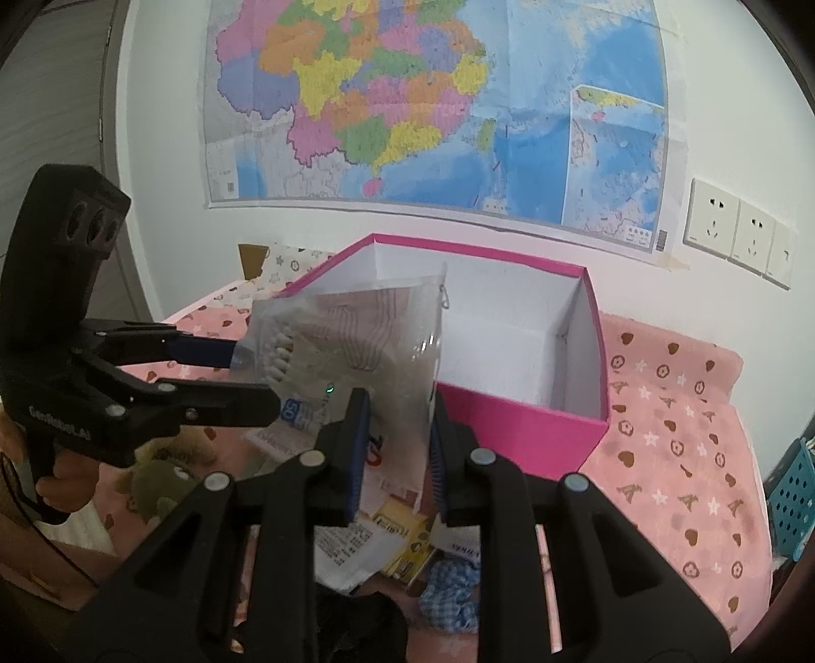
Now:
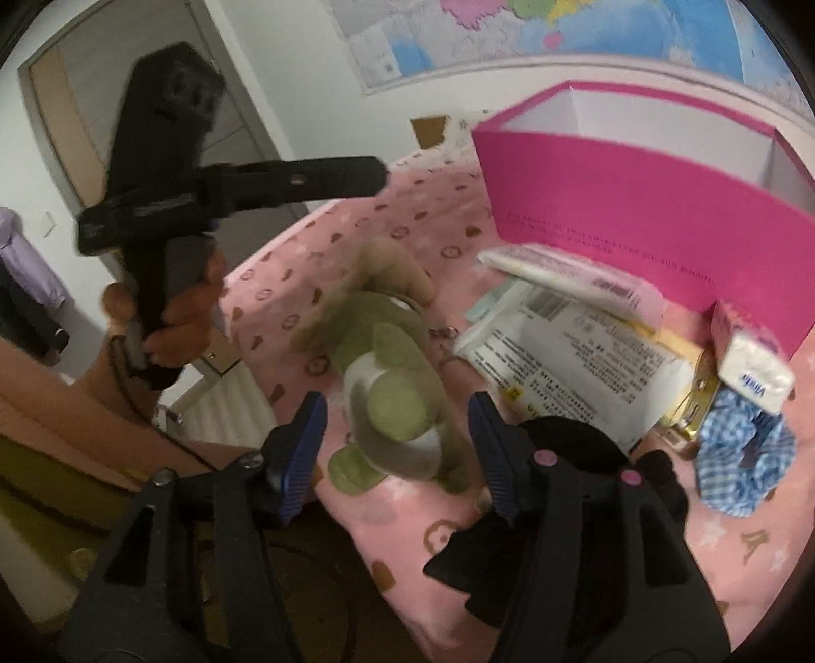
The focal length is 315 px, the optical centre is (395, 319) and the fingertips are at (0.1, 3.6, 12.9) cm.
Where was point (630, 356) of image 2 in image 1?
[343, 530]
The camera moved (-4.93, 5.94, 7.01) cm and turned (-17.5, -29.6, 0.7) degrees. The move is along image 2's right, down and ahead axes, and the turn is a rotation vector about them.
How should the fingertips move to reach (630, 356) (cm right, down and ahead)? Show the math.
Same point in image 1: (343, 530)
Lens distortion: too large to triangulate
Depth by eye ≈ 11.8 cm
Right of the camera ≈ 11.2 cm
Down from the camera ≈ 1.7 cm
From the fingertips = (right, down, depth) - fingertips = (11.2, 1.7, 11.8) - (0.1, 3.6, 12.9) = (11.1, -1.9, -1.1) cm
Would closing now pinch that exact spot? no
